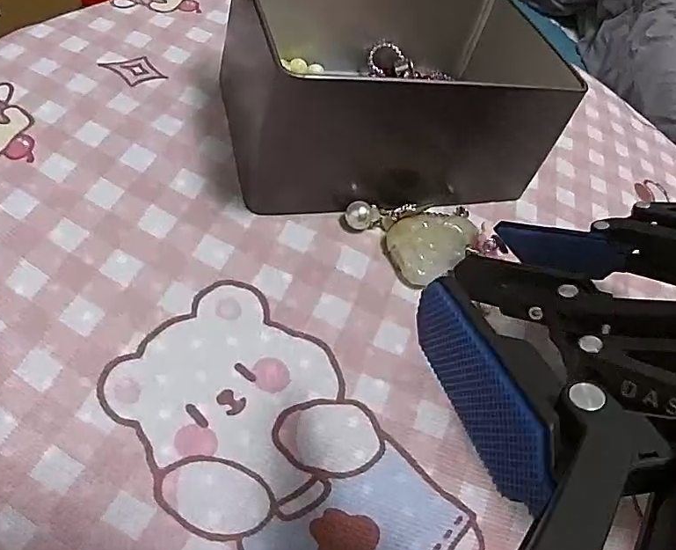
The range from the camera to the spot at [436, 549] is 16 cm.
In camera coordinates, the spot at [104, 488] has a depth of 14 cm.
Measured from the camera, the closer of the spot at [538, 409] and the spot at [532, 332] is the spot at [538, 409].
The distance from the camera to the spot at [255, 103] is 19 cm.
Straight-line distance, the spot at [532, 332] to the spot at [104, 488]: 17 cm.
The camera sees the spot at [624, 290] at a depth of 25 cm.
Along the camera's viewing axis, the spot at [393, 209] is 23 cm out.
